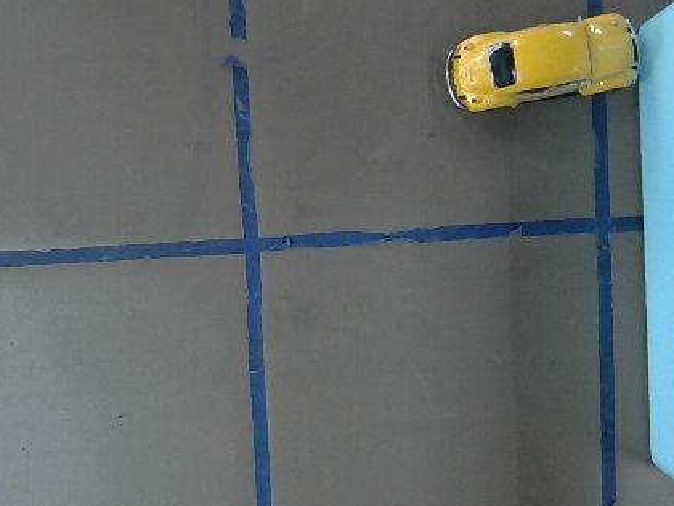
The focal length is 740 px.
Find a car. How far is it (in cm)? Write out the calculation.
Pixel: (584, 57)
Edges: (447, 78), (636, 48)
Size in pixels = sqrt((636 - 447)^2 + (78 - 48)^2) = 191 px
Actual size ≈ 11.8 cm
Distance from the camera = focal length * actual size / size in pixels = 740 * 11.8 / 191 = 45.7 cm
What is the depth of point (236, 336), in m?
0.50
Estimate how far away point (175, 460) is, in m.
0.50
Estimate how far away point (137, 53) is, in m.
0.48
